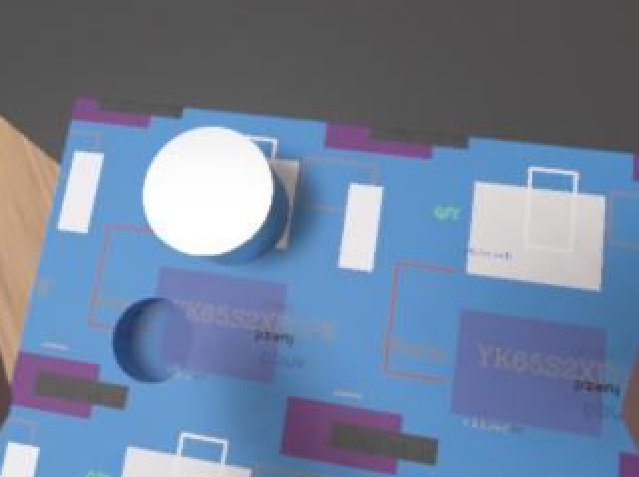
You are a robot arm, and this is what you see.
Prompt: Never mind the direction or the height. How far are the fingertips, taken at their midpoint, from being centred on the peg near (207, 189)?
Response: 0.047m.

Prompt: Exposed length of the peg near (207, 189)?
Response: 0.026m.

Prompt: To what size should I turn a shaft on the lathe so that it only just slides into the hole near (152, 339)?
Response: 0.021m.

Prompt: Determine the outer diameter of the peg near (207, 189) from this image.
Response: 0.030m.

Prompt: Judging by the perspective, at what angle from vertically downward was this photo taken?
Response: 10°.

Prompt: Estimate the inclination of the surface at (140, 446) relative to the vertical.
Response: 90°.

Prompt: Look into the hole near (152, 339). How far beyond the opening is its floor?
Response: 0.012m.

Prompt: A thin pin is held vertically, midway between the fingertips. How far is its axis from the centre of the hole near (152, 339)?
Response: 0.050m.

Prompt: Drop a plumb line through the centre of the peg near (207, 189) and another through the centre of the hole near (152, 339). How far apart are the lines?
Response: 0.039m.

